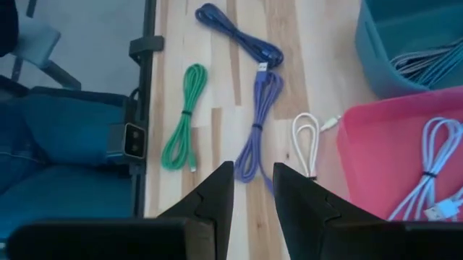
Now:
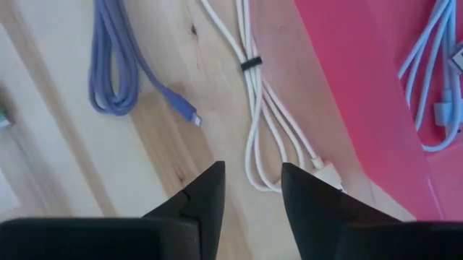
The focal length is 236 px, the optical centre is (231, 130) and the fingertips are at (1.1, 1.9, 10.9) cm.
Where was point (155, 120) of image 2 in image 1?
[257, 190]
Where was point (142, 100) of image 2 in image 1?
[255, 179]
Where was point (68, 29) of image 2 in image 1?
[235, 140]
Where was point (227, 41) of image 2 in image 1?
[302, 164]
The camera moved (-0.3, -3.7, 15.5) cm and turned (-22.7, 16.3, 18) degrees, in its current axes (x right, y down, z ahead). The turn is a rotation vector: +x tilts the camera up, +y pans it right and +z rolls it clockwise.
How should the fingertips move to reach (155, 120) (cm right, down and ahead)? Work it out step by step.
Same point in image 1: (257, 190)
Lens distortion: small
Without the rotation = (257, 190) rotated by (22.7, -16.3, -18) degrees = (192, 96)
Shift in x = 192 − 155 = 37 px
Pixels from centre = 192 − 231 = -39 px
Depth = (focal length × move right − pixels from centre × move ahead) ÷ shift = (236 × (-0.3) − (-39) × 15.5) ÷ 37 = (-70.8 − (-604.5)) ÷ 37 = 533.7 ÷ 37 = 14.4 cm
Right of the camera = (x − centre x) × depth ÷ focal length = (155 − 231) × 14.4 ÷ 236 = -4.6 cm
Down from the camera = (y − centre y) × depth ÷ focal length = (120 − 130) × 14.4 ÷ 236 = -0.6 cm
From the fingertips = (right, down, depth) − fingertips = (-4.6, -0.6, 14.4) − (1.1, 1.9, 10.9) = (-5.7, -2.5, 3.5) cm
If I closed now, would that point be between the fingertips? no
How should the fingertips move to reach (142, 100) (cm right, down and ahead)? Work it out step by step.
Same point in image 1: (255, 179)
Lens distortion: small
Without the rotation = (255, 179) rotated by (22.7, -16.3, -18) degrees = (187, 86)
Shift in x = 187 − 142 = 45 px
Pixels from centre = 187 − 231 = -44 px
Depth = (focal length × move right − pixels from centre × move ahead) ÷ shift = (236 × (-0.3) − (-44) × 15.5) ÷ 45 = (-70.8 − (-682)) ÷ 45 = 611.2 ÷ 45 = 13.6 cm
Right of the camera = (x − centre x) × depth ÷ focal length = (142 − 231) × 13.6 ÷ 236 = -5.1 cm
Down from the camera = (y − centre y) × depth ÷ focal length = (100 − 130) × 13.6 ÷ 236 = -1.7 cm
From the fingertips = (right, down, depth) − fingertips = (-5.1, -1.7, 13.6) − (1.1, 1.9, 10.9) = (-6.2, -3.6, 2.7) cm
If I closed now, would that point be between the fingertips? no
